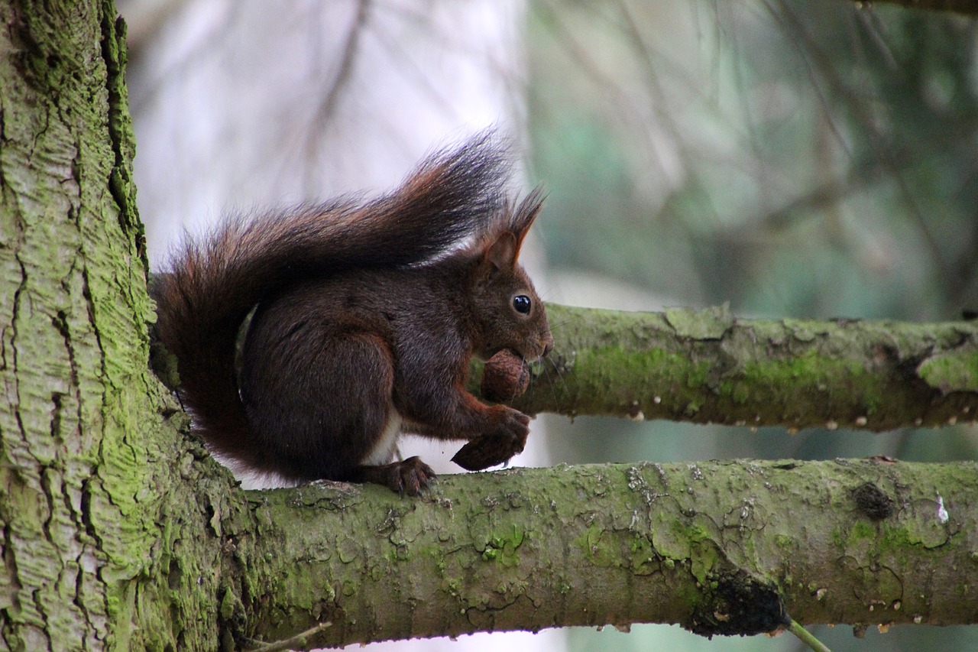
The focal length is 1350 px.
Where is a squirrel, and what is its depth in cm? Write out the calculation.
Location: (359, 325)
Endpoints: (180, 396), (541, 205)
Size in pixels = sqrt((541 - 180)^2 + (396 - 205)^2) = 408 px
Real size: about 18.5 cm
Distance = focal length * real size / size in pixels = 1350 * 18.5 / 408 = 61.2 cm
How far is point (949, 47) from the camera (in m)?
0.764
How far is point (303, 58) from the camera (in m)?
0.887
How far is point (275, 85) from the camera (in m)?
0.897
